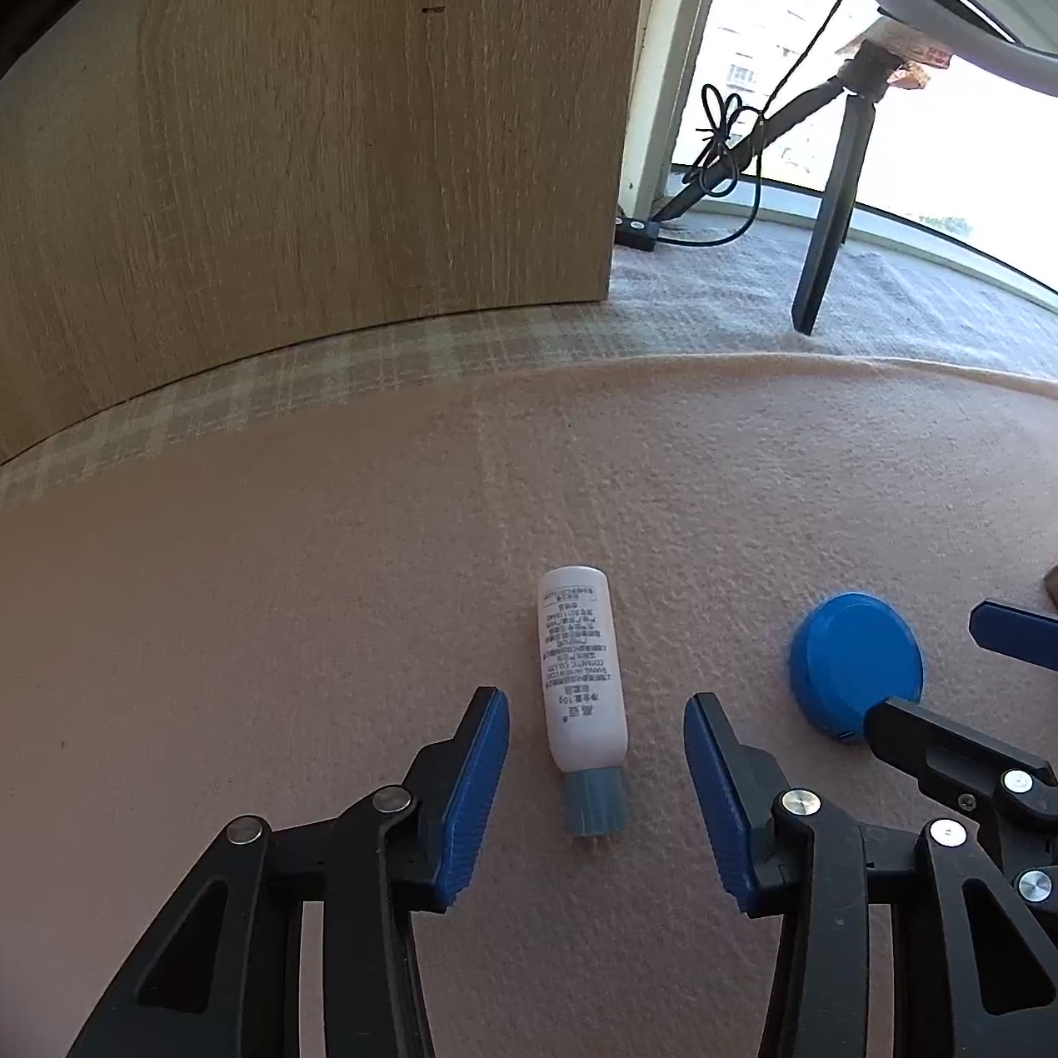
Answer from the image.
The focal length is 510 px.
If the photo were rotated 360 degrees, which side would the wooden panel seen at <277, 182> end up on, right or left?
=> Left
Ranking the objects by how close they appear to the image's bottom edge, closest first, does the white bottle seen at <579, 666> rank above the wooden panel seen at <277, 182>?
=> Yes
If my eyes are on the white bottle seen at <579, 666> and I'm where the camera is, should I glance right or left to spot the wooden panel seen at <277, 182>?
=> Left
